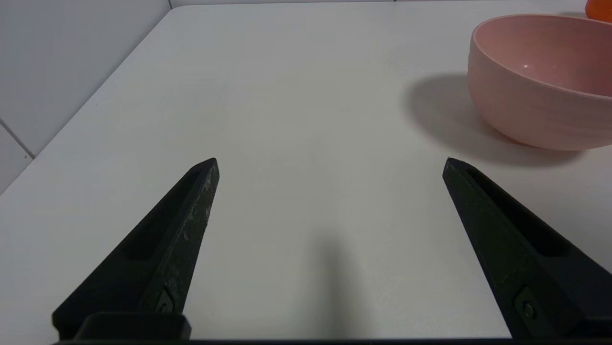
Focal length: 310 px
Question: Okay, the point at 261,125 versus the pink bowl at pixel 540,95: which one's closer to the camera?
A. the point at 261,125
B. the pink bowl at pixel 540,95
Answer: B

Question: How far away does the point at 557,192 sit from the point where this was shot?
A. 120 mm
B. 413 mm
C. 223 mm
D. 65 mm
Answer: C

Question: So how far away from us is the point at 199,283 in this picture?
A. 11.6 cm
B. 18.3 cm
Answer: B

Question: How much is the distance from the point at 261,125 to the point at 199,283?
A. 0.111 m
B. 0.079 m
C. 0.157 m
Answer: C

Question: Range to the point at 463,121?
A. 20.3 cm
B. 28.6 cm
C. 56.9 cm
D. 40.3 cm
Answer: B

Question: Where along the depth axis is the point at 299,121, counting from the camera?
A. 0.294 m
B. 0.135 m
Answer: A

